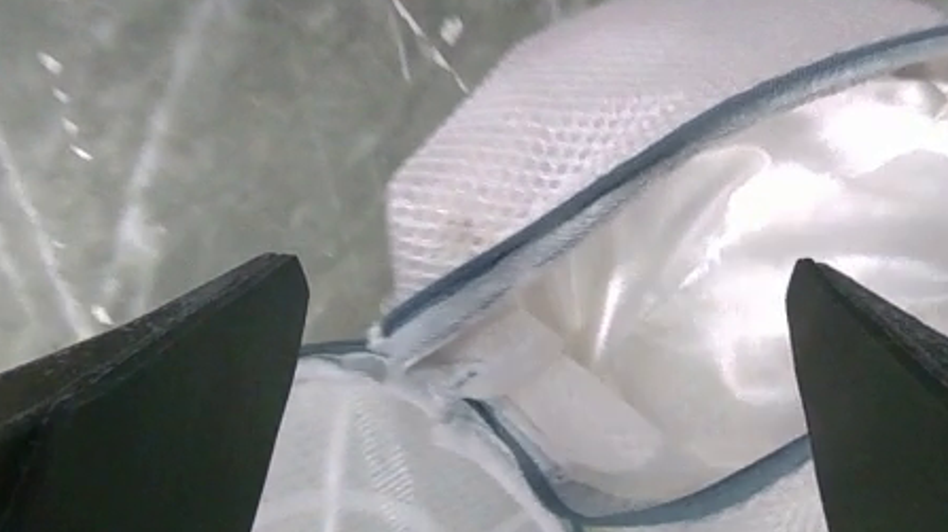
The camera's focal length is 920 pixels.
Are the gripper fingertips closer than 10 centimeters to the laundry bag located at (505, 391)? Yes
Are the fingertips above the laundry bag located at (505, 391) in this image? Yes
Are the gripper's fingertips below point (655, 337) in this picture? No
